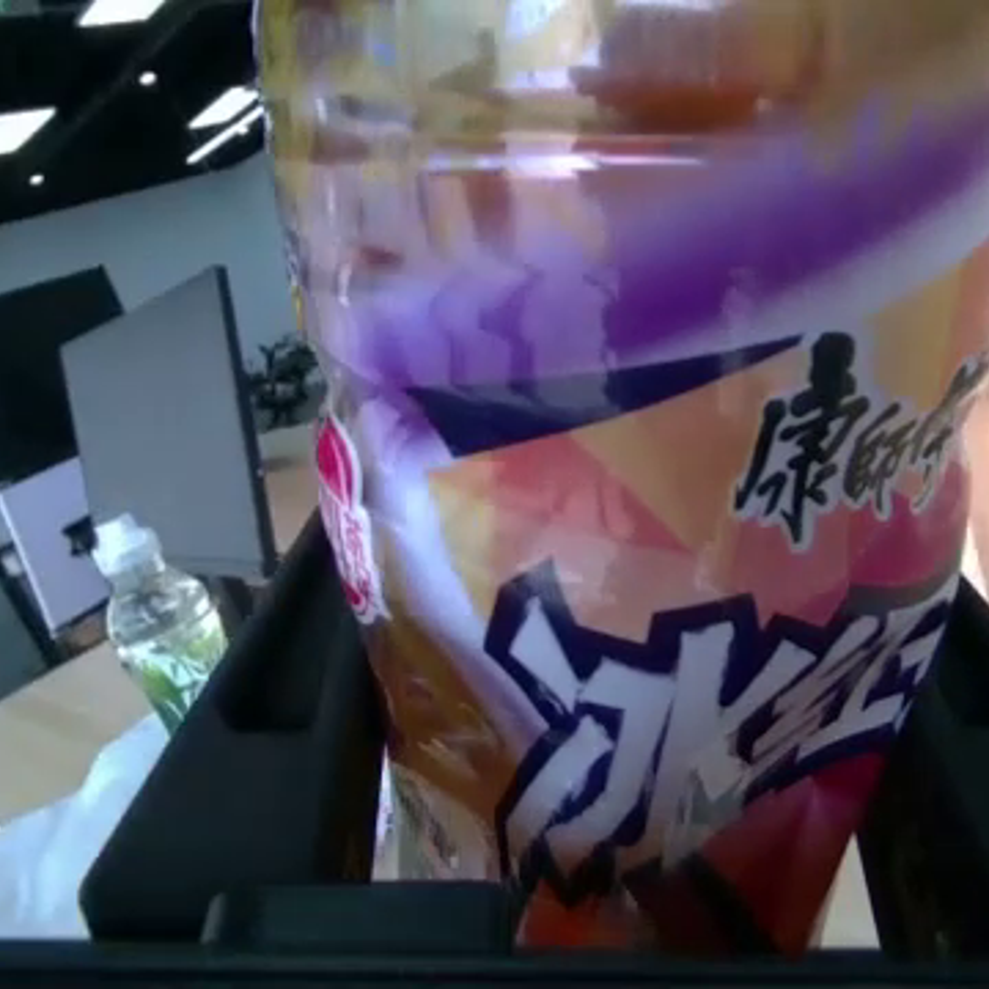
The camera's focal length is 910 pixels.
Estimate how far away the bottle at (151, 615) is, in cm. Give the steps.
True size ≈ 6.5 cm
Opposite edges: (112, 643), (198, 584)
Size in the image = √((198 - 112)² + (643 - 584)²) = 104 px
Depth = focal length × true size / size in the image = 910 × 6.5 / 104 = 56.9 cm
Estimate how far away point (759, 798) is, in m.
0.08
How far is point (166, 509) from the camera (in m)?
1.03
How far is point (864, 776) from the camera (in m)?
0.08
